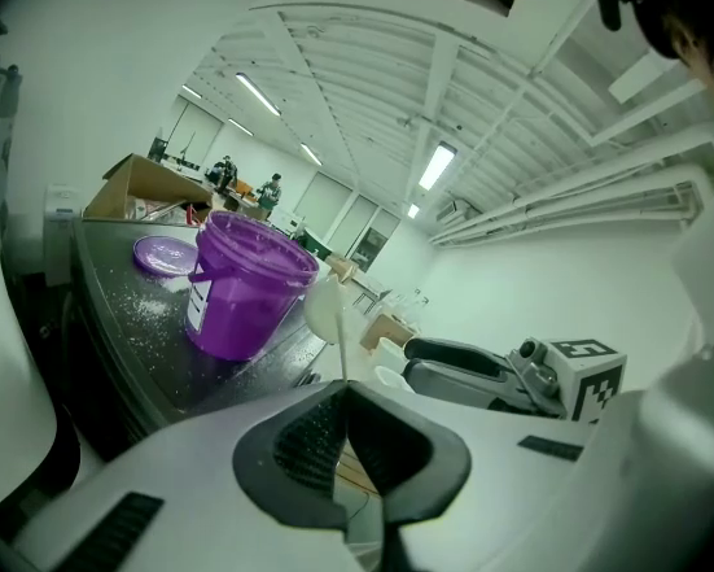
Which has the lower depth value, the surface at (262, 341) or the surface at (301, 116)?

the surface at (262, 341)

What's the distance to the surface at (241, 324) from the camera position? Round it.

approx. 0.2 meters

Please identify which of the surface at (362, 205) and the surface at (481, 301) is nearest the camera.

the surface at (481, 301)

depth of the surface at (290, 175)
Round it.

approx. 4.7 meters

